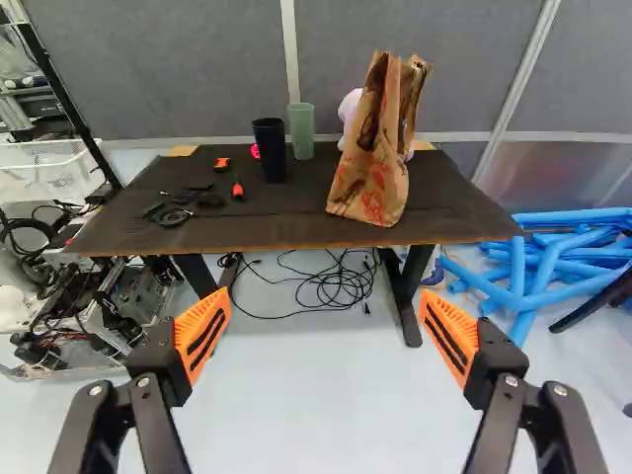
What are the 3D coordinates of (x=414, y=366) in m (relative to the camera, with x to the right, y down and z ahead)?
(0.364, 0.490, 0.959)

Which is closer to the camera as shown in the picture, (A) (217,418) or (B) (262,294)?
(A) (217,418)

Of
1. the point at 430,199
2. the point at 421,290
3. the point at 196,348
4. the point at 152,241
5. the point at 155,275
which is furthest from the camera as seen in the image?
the point at 421,290

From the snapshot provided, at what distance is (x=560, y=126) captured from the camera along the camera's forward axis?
1.106 m

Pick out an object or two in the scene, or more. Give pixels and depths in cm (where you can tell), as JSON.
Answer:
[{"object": "black cup", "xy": [269, 148], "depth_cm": 66.1}, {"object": "green cup", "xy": [300, 130], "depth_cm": 77.7}, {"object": "dark table", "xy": [267, 222], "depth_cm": 60.4}, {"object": "brown paper bag", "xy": [370, 183], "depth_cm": 55.3}, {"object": "plush toy", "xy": [351, 107]}]

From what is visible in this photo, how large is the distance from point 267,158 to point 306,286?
74.6cm

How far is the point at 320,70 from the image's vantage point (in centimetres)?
93.0

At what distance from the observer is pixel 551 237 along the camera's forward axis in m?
1.260

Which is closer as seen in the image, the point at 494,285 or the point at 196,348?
the point at 196,348

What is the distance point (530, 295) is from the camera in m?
1.002

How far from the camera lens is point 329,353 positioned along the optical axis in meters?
1.003

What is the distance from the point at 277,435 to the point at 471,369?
0.926 meters

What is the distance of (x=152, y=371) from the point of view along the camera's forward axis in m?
0.107

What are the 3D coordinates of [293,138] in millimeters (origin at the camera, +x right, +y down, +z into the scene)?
(-108, -374, 813)

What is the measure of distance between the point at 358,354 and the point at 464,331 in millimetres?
959

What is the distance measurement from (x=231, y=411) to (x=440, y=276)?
1087mm

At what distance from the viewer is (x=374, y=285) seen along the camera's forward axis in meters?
1.260

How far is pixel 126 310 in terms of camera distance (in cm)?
82.5
